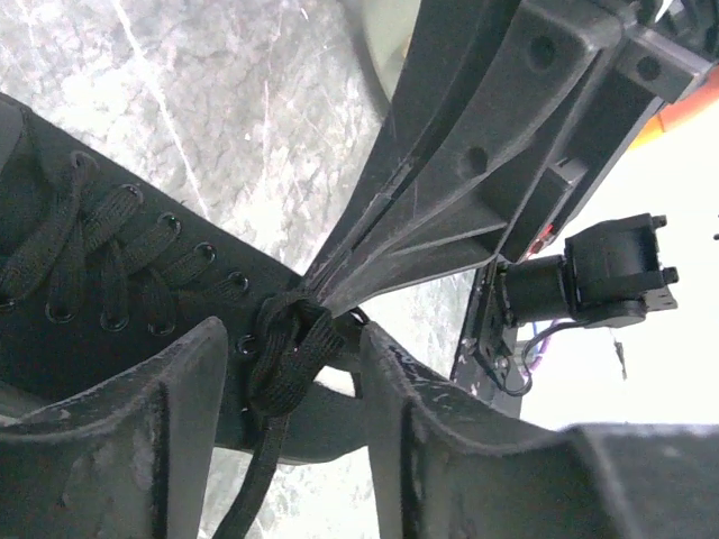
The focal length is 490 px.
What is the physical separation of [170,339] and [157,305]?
1.3 cm

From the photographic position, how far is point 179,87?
237 millimetres

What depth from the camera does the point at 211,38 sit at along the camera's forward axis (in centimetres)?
26.2

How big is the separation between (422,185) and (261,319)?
7.4 cm

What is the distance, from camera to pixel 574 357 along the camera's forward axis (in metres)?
0.707

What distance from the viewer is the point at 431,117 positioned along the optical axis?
0.487ft

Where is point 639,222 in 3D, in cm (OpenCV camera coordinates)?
(22.8, -3.8, 41.8)

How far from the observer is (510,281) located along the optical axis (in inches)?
19.26

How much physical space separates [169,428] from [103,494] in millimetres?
27

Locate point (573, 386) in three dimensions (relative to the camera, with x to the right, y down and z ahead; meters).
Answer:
(0.283, 0.157, 0.673)

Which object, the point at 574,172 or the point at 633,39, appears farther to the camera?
the point at 574,172

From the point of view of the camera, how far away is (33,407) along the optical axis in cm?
13.9

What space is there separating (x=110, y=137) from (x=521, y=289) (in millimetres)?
390

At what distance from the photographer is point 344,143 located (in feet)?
1.138

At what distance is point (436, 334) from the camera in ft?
1.315

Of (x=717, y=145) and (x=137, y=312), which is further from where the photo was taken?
(x=717, y=145)

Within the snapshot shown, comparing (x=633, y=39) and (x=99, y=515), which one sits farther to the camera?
(x=633, y=39)

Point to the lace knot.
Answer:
[292,343]
